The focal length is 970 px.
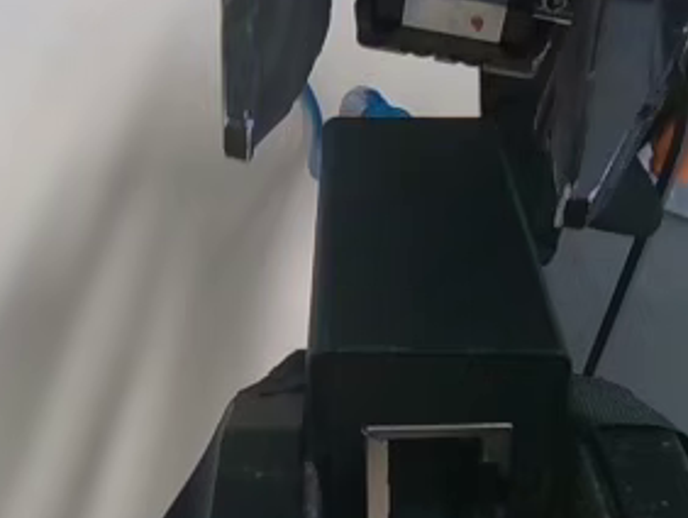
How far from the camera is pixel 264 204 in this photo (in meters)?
0.329

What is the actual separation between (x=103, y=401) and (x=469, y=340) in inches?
6.85

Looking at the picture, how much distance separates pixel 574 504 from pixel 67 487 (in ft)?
0.526

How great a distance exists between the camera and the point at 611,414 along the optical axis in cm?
8.1

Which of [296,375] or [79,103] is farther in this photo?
[79,103]

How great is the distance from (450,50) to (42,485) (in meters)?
0.127

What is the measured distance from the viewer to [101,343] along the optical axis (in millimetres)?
249

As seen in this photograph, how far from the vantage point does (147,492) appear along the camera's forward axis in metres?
0.221

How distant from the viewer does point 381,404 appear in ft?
0.256

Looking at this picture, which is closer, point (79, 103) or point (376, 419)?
point (376, 419)

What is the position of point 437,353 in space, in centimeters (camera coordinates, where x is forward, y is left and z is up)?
(7.7, -0.8, -0.8)

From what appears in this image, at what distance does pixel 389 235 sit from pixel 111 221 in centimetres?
20.5

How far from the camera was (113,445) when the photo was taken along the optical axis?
0.226m

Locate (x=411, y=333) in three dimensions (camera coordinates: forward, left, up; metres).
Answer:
(0.079, -0.006, -0.006)

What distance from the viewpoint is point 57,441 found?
0.221m

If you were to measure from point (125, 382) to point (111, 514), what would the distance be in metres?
0.040

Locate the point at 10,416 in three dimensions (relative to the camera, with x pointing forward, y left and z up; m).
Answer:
(0.219, 0.077, -0.036)

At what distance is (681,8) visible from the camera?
0.142 m

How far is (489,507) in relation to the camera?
0.080 m

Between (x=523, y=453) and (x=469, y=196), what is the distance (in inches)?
1.36
